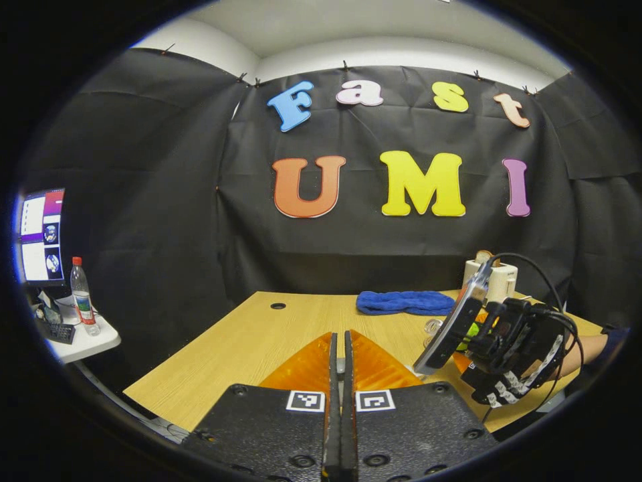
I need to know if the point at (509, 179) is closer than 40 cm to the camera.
no
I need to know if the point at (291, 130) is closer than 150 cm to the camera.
yes
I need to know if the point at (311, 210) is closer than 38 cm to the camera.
no
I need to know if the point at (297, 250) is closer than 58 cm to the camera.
no
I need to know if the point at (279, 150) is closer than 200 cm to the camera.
yes
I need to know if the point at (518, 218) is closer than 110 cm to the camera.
yes
